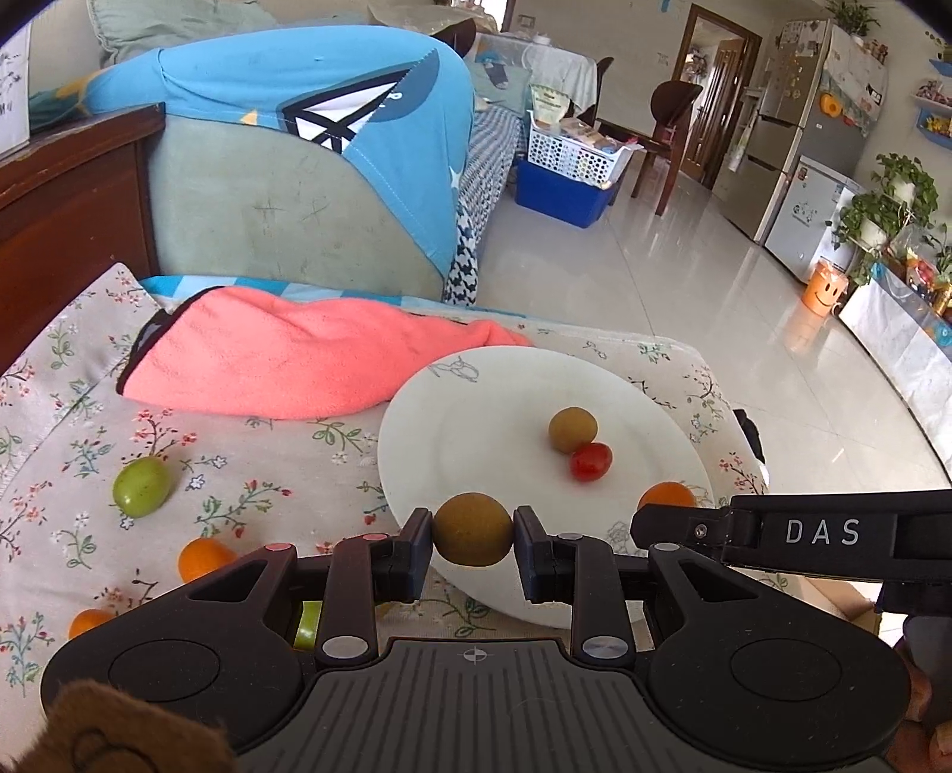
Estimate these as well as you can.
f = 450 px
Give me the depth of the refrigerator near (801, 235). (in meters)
2.014

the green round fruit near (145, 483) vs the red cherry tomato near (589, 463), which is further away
red cherry tomato

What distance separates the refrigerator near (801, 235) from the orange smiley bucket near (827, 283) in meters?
0.607

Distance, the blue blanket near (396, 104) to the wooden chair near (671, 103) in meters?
2.342

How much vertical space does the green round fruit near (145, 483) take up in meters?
0.025

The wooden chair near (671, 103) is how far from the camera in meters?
1.792

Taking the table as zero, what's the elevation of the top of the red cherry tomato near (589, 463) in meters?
0.022

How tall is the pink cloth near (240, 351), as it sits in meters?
0.038

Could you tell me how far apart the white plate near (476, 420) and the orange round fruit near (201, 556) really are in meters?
0.178

